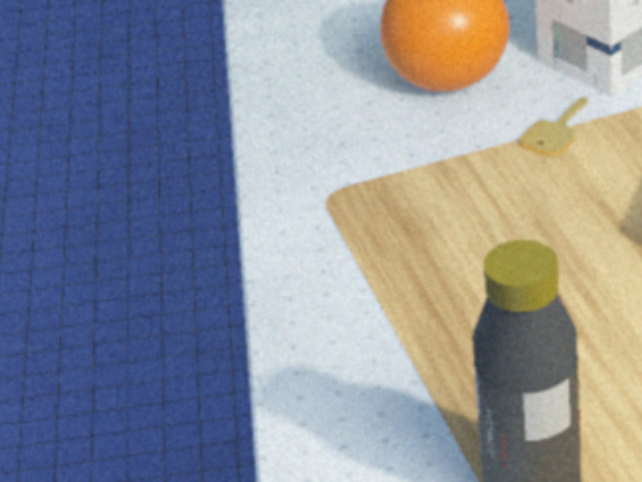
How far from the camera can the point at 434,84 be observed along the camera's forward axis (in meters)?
1.076

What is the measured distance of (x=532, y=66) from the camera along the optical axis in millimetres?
1111

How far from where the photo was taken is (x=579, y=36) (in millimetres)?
1074

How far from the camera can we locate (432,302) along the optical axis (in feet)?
3.121
